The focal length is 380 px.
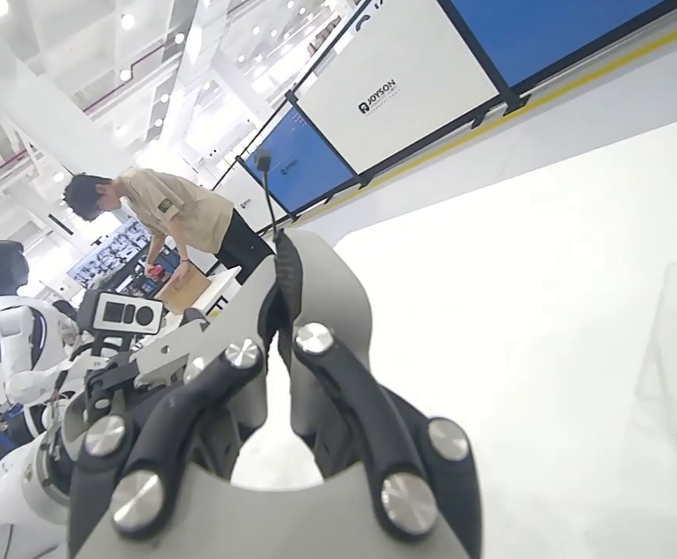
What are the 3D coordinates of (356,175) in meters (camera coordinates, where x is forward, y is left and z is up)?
(3.231, -0.160, 0.959)

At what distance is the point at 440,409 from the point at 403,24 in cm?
249.7

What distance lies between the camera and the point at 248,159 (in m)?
3.618

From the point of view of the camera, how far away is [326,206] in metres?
3.631

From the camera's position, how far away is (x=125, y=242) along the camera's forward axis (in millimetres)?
3651

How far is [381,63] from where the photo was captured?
2372 millimetres

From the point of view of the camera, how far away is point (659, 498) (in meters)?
0.198

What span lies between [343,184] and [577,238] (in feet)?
10.336

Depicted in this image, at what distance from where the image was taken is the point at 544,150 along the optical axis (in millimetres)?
1727

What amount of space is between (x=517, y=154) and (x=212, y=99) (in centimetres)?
527.7

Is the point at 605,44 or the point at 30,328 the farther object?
the point at 605,44

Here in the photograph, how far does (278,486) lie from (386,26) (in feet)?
8.487

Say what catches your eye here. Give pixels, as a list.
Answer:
- thin black plastic zip tie [266, 192]

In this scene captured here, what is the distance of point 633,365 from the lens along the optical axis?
0.249 metres

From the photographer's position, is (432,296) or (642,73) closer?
(432,296)

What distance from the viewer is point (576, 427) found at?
9.58 inches

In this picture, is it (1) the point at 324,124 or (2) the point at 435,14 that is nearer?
(2) the point at 435,14

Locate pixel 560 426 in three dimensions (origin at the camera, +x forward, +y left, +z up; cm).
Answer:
(25.0, -13.7, -9.1)
